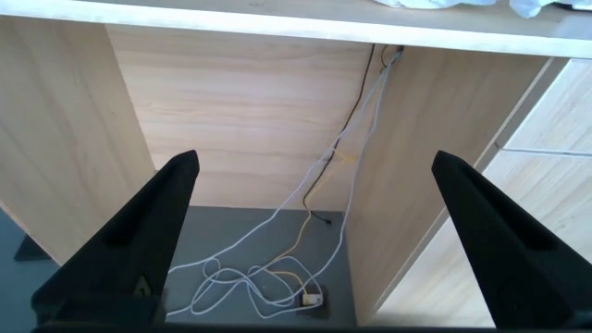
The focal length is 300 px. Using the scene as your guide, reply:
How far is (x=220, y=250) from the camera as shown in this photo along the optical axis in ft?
3.814

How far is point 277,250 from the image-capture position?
1173 millimetres

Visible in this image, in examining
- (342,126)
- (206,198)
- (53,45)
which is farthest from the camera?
(206,198)

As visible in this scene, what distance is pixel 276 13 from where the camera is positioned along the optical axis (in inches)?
10.86

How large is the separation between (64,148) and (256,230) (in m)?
0.718

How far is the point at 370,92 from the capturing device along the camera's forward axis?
87.1 centimetres

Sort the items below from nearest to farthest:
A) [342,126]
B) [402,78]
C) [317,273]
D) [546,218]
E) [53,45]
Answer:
[546,218]
[53,45]
[402,78]
[342,126]
[317,273]

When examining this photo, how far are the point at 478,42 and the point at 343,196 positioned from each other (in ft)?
3.176

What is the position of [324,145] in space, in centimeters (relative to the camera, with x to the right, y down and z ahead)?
(9.4, -9.6, 104.7)

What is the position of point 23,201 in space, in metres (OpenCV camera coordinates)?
(-0.514, 0.050, 0.576)

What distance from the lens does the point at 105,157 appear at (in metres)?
0.802

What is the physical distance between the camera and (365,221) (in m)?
0.989

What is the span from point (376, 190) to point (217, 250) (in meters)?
0.640

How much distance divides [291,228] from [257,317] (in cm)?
34.8

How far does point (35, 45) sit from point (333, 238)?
3.379ft

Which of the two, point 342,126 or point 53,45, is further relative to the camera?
point 342,126

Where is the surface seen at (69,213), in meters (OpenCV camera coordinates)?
(-0.510, 0.087, 0.688)

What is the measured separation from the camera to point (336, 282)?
1112 millimetres

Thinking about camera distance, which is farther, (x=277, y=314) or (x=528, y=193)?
(x=277, y=314)

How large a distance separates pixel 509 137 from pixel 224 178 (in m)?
0.936

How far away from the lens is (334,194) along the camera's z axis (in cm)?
122.8

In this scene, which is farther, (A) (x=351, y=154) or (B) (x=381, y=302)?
(A) (x=351, y=154)

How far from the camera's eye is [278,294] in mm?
1074
